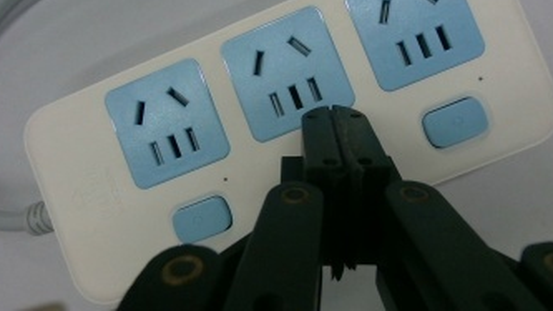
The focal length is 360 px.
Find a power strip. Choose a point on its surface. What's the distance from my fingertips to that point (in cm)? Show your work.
Where the fingertips would meet: at (333, 135), depth ≈ 11.4 cm
Power strip: at (283, 118), depth ≈ 11.3 cm
Forward = object depth - fingertip depth = 11.3 - 11.4 = -0.1 cm
Right of the fingertips ≈ -1.6 cm
Down from the fingertips ≈ -0.5 cm
Straight-line distance = sqrt(forward^2 + right^2 + down^2) = sqrt((-0.1)^2 + (-1.6)^2 + (-0.5)^2) = 1.7 cm
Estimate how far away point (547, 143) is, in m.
0.14
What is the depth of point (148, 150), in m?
0.12
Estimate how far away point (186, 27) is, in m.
0.15
